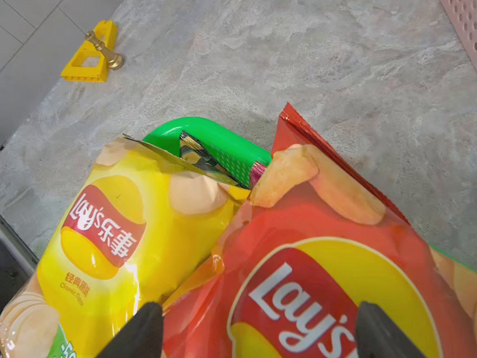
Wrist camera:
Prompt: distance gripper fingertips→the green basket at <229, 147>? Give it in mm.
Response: 199 millimetres away.

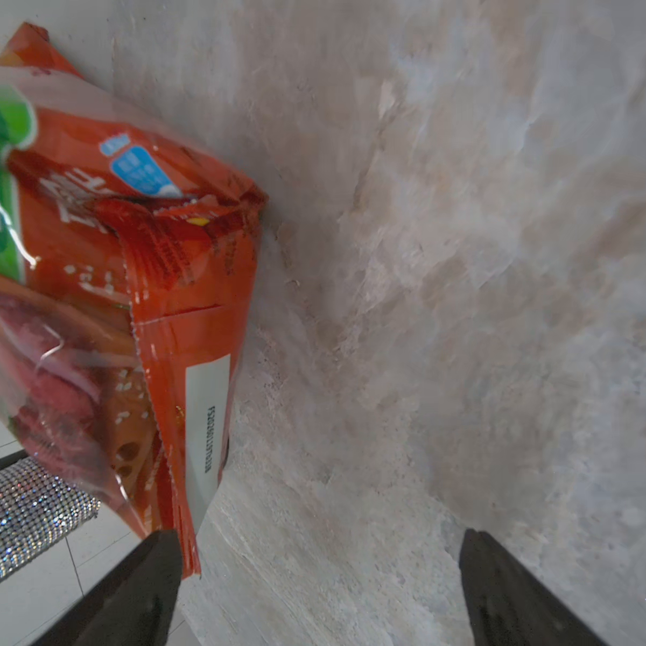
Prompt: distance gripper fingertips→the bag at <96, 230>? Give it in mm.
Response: 92 millimetres away.

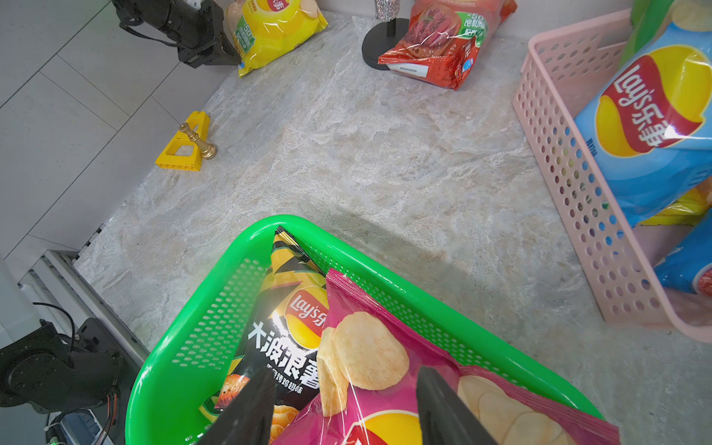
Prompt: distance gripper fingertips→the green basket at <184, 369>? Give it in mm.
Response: 274 millimetres away.

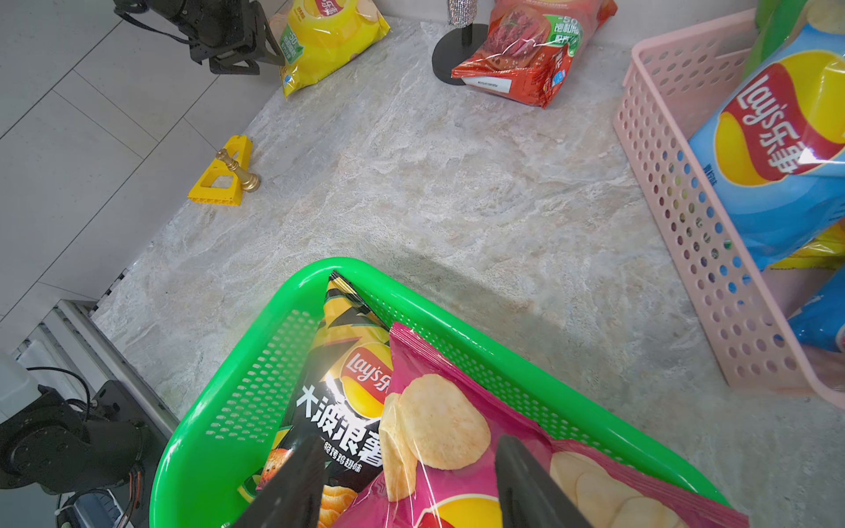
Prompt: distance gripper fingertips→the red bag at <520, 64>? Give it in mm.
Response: 424 millimetres away.

